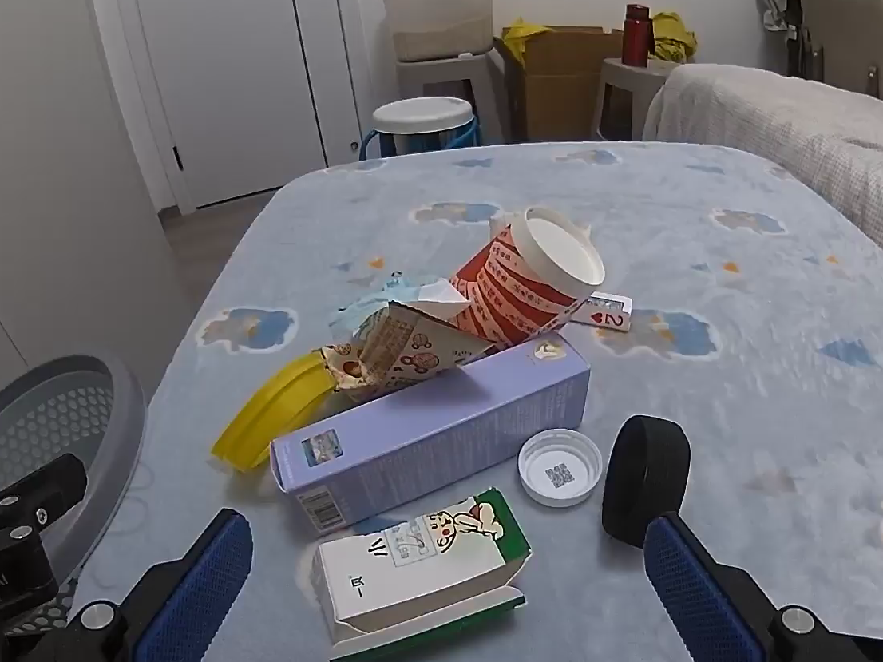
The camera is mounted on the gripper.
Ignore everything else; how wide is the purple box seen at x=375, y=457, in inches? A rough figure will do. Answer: 2in or so.
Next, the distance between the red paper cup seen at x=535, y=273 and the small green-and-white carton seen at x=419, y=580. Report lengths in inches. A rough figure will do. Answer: Approximately 6in.
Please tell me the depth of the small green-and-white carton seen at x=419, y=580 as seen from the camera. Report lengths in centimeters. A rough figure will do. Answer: The camera is 17cm from the small green-and-white carton seen at x=419, y=580.
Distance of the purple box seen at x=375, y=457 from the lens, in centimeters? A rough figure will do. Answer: It's roughly 20cm from the lens.
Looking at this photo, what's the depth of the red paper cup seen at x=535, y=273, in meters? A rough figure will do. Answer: Depth: 0.22m.
